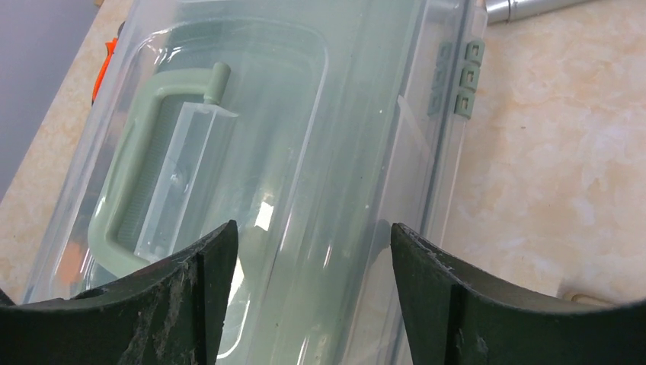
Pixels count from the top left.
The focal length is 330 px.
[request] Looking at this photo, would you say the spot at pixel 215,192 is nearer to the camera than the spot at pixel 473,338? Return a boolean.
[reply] false
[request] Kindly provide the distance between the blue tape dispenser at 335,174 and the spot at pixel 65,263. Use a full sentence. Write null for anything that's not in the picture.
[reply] null
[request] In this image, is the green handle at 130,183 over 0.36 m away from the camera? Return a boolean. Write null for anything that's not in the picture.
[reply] false
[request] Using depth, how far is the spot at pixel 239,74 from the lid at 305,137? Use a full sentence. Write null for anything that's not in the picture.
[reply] Between the spot at pixel 239,74 and the lid at 305,137, the distance is 0.050 m.
